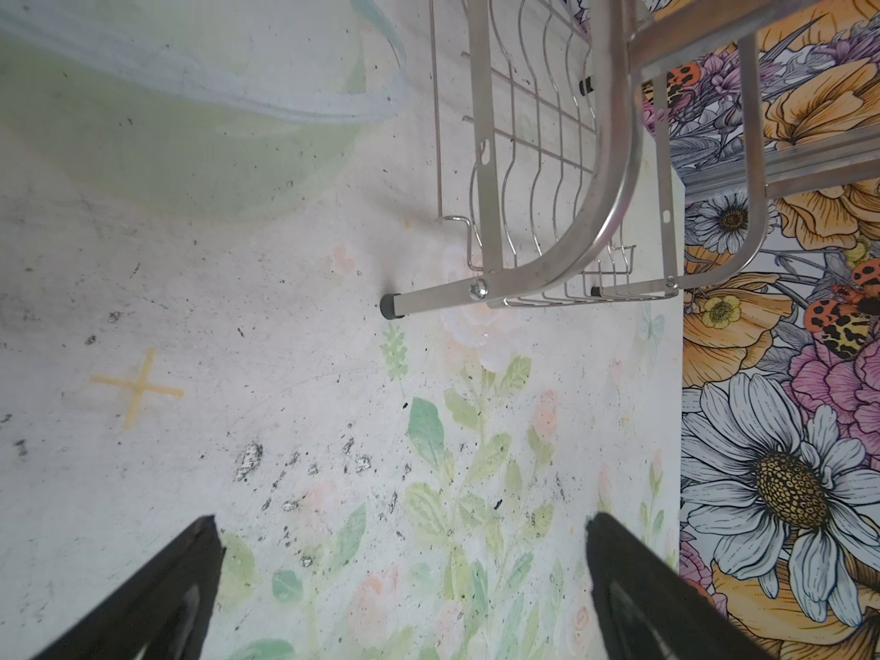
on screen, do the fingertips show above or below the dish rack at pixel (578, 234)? below
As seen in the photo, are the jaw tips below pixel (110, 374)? yes
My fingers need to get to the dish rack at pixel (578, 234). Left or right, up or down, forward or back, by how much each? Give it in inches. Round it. 3 inches right, then 2 inches up, then 3 inches forward
